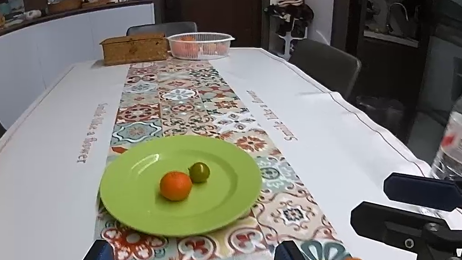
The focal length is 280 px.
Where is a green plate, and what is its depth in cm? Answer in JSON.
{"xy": [132, 198], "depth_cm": 36.3}
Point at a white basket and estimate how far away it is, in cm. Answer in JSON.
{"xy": [188, 46], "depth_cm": 98.1}
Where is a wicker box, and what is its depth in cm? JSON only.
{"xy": [147, 46], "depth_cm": 100.2}
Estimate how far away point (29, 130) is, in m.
0.581
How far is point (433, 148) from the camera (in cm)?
111.0
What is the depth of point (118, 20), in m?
1.730
